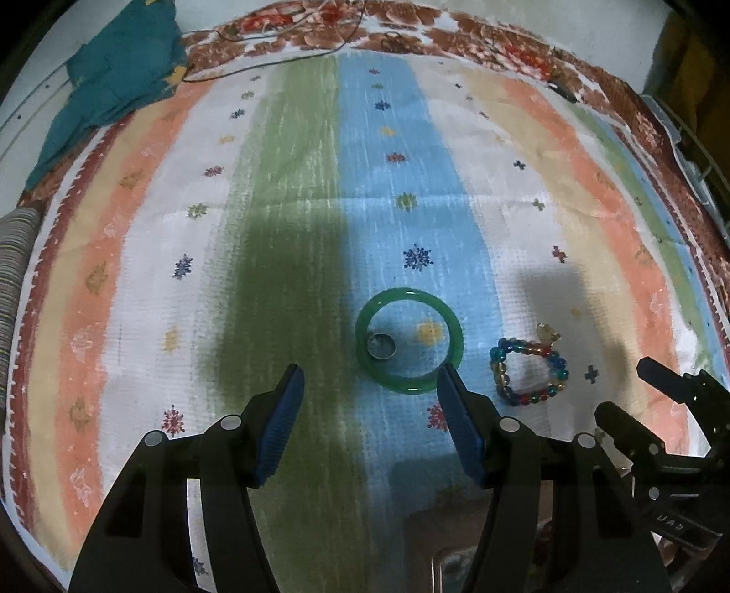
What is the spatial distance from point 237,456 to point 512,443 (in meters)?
0.08

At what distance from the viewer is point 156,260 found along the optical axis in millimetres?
189

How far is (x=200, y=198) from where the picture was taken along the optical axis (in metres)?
0.22

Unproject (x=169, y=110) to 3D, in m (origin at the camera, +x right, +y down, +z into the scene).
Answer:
(-0.328, -0.312, 0.288)

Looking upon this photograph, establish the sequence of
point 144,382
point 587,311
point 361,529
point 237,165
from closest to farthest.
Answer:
1. point 361,529
2. point 144,382
3. point 587,311
4. point 237,165

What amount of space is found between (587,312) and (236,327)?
0.959 ft

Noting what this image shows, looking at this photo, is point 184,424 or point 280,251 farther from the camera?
point 280,251

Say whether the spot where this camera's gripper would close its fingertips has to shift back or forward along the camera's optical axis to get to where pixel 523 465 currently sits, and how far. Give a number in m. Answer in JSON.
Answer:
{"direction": "back", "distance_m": 0.074}

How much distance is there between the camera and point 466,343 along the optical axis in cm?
18.9

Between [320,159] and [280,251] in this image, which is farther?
[320,159]

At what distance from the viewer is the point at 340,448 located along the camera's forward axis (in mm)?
153

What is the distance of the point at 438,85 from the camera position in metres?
0.33

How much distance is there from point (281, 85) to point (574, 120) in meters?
0.56

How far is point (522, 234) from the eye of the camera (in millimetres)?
225

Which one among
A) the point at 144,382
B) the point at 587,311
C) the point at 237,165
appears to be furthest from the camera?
the point at 237,165

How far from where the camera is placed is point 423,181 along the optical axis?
0.24 metres

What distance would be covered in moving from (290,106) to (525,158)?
0.984 ft

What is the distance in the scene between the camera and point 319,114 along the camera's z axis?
0.907ft

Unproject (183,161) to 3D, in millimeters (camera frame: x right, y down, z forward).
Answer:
(-213, -159, 237)

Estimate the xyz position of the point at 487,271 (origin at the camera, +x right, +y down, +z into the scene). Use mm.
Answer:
(94, -24, 209)

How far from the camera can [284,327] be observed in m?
0.18

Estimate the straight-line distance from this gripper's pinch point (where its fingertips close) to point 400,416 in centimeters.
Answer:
5.6

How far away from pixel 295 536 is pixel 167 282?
0.680ft

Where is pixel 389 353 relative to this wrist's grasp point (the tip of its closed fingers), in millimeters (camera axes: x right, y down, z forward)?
(13, -1, 52)

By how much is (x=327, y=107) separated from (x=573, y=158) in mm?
357

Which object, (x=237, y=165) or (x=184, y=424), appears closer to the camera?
(x=184, y=424)

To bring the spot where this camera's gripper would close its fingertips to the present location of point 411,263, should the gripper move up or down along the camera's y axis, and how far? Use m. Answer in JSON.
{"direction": "up", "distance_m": 0.063}
